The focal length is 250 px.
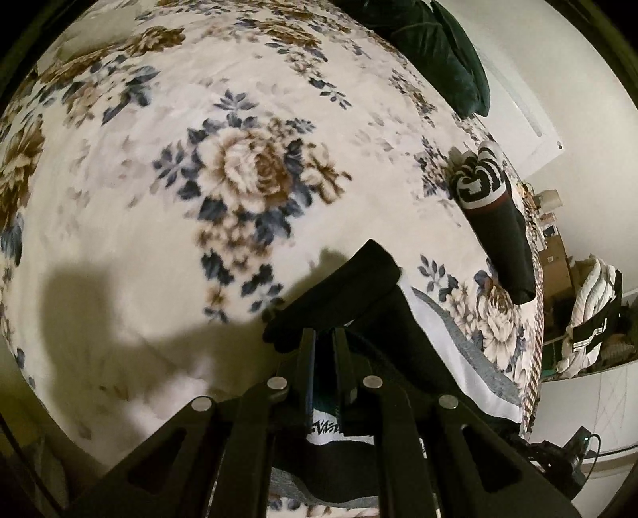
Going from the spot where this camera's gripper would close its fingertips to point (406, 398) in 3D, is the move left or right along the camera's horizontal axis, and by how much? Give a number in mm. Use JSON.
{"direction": "right", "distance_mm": 27}

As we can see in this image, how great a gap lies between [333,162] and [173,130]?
0.174 m

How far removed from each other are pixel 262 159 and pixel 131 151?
12.8cm

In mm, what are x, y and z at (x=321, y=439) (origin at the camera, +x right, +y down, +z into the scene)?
(2, 117, 137)

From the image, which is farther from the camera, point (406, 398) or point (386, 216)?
point (386, 216)

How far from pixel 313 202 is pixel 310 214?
1.5cm

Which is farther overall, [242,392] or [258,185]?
[258,185]

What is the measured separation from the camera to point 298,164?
23.1cm

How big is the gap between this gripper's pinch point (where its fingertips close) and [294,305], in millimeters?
43

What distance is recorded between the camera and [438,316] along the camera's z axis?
0.652ft

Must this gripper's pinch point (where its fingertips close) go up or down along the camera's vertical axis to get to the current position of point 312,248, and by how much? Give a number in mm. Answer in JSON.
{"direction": "up", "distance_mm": 52}

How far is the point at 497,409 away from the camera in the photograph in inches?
8.82

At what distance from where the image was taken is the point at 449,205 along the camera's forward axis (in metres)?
0.357

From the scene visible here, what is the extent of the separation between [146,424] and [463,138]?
905 millimetres

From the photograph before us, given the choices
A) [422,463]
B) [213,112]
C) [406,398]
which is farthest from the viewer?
[213,112]

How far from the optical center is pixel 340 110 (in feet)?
0.970

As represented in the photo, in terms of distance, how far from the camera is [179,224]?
0.163 m

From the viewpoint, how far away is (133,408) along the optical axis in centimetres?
12.1

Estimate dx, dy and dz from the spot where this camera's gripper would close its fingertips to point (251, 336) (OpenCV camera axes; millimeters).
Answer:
(-51, 17, 43)

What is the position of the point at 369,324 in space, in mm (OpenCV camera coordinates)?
(37, 41, 172)

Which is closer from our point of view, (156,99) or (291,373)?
(291,373)

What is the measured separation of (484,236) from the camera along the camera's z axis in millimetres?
374

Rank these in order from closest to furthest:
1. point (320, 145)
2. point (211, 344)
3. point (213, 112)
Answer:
point (211, 344) < point (213, 112) < point (320, 145)

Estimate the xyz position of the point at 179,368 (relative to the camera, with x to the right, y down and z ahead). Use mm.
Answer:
(-102, 73, 146)

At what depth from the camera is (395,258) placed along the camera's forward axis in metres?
0.260

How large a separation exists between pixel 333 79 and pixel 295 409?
0.447m

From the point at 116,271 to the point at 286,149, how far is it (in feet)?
0.643
